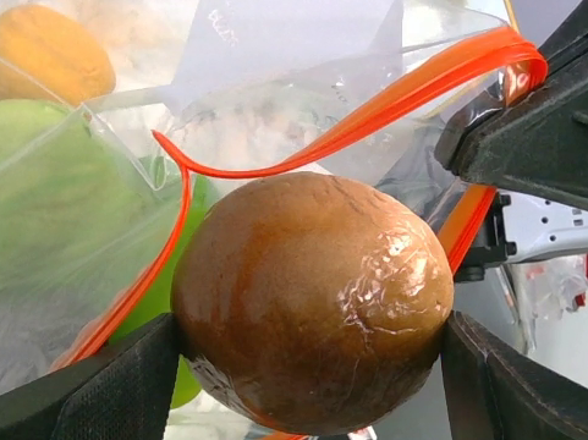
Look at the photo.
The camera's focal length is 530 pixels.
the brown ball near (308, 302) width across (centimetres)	7
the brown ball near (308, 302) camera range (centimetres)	11
